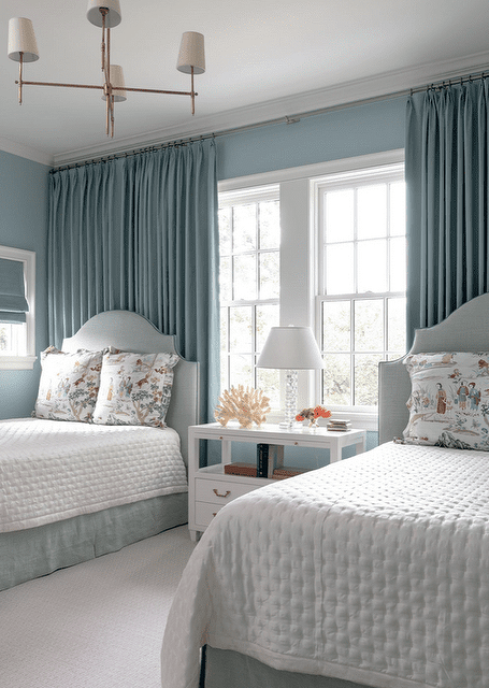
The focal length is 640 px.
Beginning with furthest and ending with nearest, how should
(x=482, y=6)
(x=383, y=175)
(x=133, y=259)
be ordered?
(x=133, y=259)
(x=383, y=175)
(x=482, y=6)

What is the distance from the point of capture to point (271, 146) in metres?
4.11

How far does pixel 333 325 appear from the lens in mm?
3992

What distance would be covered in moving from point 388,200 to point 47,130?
95.7 inches

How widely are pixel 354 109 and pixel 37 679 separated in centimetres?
333

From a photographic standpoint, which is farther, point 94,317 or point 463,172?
point 94,317

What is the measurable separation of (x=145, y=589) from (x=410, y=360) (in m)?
1.72

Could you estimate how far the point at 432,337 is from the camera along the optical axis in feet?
11.0

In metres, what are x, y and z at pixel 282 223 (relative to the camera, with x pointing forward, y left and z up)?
(4.07, -0.24, 0.77)

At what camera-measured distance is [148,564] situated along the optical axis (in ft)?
10.5

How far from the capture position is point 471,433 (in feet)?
9.33

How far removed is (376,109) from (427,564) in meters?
2.94

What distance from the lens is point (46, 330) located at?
5.07 metres

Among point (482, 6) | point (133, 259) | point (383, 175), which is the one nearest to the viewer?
point (482, 6)

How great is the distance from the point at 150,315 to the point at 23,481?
1.79 m

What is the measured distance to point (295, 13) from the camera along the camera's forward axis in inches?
117

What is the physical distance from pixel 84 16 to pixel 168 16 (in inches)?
15.3

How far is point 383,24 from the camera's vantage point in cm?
307

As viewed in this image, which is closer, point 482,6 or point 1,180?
point 482,6

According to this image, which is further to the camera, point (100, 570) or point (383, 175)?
point (383, 175)

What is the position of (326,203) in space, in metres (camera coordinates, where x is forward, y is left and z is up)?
(4.03, -0.51, 0.88)

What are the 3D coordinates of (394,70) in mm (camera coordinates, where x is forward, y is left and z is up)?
(3571, -835, 1518)

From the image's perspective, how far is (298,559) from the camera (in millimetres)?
1673
